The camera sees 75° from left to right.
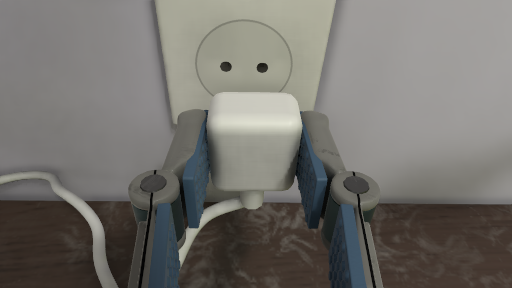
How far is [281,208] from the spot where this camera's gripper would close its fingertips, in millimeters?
131

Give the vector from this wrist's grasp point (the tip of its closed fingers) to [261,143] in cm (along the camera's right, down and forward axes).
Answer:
(0.3, -0.4, -1.3)

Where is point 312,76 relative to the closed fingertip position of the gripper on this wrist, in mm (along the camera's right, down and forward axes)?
(31, -40, 44)

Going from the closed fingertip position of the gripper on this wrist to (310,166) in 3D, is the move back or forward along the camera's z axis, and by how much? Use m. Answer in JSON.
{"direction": "back", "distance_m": 0.023}

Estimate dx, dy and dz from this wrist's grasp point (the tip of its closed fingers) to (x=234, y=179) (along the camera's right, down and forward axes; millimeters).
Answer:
(-8, 10, 0)

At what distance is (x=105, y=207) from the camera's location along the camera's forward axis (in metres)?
0.25

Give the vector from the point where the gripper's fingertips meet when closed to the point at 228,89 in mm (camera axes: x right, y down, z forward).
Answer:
(-14, -34, 48)

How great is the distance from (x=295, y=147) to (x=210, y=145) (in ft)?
0.11

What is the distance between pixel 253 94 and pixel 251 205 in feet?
0.17

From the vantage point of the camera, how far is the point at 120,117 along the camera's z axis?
207 mm

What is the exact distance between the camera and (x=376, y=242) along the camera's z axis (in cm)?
23.9

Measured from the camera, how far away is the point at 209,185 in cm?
25.3

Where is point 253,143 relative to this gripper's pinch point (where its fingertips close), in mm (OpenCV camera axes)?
(0, -4, -13)

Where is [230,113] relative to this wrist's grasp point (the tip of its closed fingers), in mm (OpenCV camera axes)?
(-8, -15, -15)

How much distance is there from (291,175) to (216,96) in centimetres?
4.4

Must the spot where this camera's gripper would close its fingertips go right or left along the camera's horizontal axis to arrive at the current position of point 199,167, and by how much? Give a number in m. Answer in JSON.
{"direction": "left", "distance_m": 0.019}

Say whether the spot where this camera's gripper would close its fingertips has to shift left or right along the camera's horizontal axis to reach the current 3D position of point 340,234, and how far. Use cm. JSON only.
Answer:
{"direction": "right", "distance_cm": 2.5}

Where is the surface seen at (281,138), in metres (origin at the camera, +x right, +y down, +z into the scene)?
(0.009, -0.002, 0.122)

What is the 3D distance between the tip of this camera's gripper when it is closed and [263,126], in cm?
2.0

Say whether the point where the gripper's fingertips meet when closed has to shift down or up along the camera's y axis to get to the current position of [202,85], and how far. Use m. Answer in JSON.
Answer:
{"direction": "up", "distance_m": 0.036}
